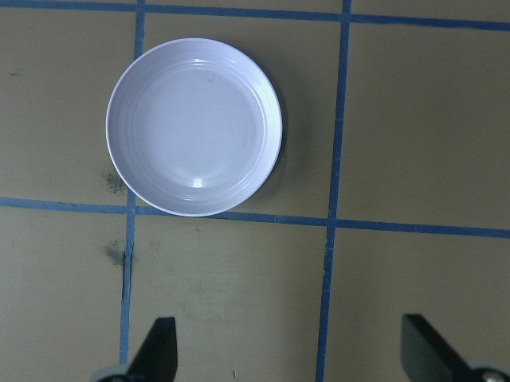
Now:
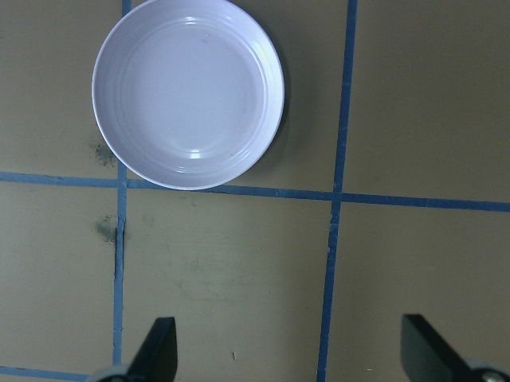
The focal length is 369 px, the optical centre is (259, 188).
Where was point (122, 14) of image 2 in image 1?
[134, 57]
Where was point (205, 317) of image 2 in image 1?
[207, 338]
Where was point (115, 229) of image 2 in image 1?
[124, 253]
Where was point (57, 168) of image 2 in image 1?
[71, 195]
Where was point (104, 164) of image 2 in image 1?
[115, 192]
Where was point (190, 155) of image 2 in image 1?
[194, 184]
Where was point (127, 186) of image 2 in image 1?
[136, 213]
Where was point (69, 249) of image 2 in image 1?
[79, 272]
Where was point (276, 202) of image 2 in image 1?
[274, 228]
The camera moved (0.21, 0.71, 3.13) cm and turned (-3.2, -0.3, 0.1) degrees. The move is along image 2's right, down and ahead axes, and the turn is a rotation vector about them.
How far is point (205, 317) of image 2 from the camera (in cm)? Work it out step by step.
Same point in image 1: (207, 338)
Lens distortion: small
Corrected for the turn = (207, 338) rotated by (3.2, 0.3, -0.1) degrees = (210, 314)
Disparity in x = 210 - 205 = 5 px, too small to triangulate
Estimated depth ~ 42.8 cm
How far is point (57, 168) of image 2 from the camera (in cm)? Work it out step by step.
Same point in image 1: (71, 195)
Lens distortion: small
Corrected for the turn = (71, 195) rotated by (3.2, 0.3, -0.1) degrees = (73, 175)
Disparity in x = 73 - 57 = 16 px
Pixels from centre = 73 - 259 = -186 px
Depth = (focal length * move right - pixels from centre * move ahead) / disparity = (369 * 0.21 - (-186) * 3.13) / 16 = (77.49 - (-582.18)) / 16 = 659.67 / 16 = 41.2 cm
